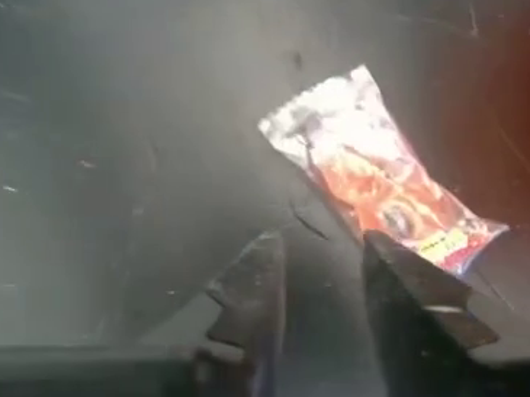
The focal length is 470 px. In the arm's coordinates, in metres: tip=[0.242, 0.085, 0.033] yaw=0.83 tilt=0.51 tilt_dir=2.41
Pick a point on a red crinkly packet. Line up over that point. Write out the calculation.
Red crinkly packet: at (376, 191)
Where the gripper would land: (314, 250)
Gap right in the image ≈ 0.021 m
Gap up in the image ≈ 0.019 m
Image right, in the arm's axes = (cos(yaw), sin(yaw)) = (cos(0.83), sin(0.83)) = (0.675, 0.738)
Image up, in the arm's axes = (-sin(yaw), cos(yaw)) = (-0.738, 0.675)
Move = gap right · image right + gap up · image up = 0.021 · (0.675, 0.738) + 0.019 · (-0.738, 0.675) = (0.000, 0.028) m
Target = tip + move = (0.242, 0.085) + (0.000, 0.028) = (0.242, 0.113) m
Length of the move = √(0.000² + 0.028²) = 0.028 m
Lined up before moving (within 0.02 m)? 0.028 ≥ 0.02, so no
